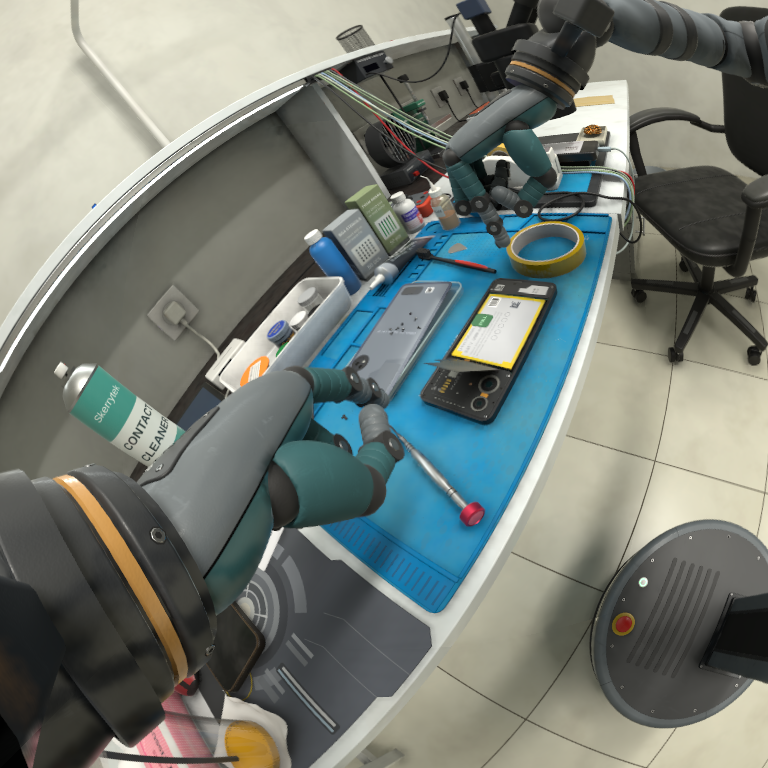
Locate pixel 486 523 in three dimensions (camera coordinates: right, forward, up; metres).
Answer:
(0.068, 0.205, -0.093)

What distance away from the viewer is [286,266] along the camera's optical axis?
758 millimetres

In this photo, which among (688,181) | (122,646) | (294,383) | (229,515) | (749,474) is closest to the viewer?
(122,646)

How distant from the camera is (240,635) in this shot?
0.724ft

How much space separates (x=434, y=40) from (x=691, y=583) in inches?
61.67

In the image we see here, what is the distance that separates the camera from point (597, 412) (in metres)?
0.912

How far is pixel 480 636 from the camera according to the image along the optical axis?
0.701 metres

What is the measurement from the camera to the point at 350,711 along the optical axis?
156mm

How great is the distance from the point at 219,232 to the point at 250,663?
0.745 meters

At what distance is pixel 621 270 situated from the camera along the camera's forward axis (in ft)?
3.598

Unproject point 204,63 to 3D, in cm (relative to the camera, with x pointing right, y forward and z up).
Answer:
(-41.3, 44.5, 73.8)

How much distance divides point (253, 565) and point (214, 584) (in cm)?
1.4

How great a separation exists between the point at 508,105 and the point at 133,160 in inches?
27.25

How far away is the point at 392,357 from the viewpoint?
0.337 meters

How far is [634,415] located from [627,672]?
2.395 feet

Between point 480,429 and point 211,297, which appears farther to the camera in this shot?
point 211,297

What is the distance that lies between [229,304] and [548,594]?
1055 millimetres

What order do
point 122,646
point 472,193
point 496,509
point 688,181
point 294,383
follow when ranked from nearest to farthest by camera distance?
point 122,646 → point 294,383 → point 496,509 → point 472,193 → point 688,181

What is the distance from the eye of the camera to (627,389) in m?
0.891

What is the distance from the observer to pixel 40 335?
1.302 feet

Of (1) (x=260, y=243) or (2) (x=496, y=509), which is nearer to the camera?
(2) (x=496, y=509)

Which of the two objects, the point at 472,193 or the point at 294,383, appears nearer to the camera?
the point at 294,383

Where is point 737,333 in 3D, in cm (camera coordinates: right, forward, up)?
(125.4, 71.6, 17.9)
